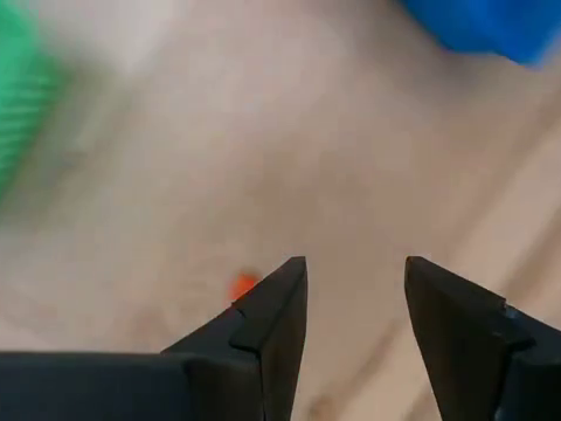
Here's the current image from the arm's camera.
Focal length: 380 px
I need to point straight at the blue basket near (512, 39). How much left/right, how much up/down? Tell me briefly. Needs 6.7 centimeters right and 7.0 centimeters up to point at the blue basket near (512, 39).
I need to point straight at the green basket near (4, 77). How much left/right, how much up/down? Tell me briefly. Needs 11.5 centimeters left and 5.5 centimeters up to point at the green basket near (4, 77).
Along the tool's pointing axis, how far past the tip is the blue basket near (512, 39)? Tell me briefly. 7.1 centimeters from the fingertips.
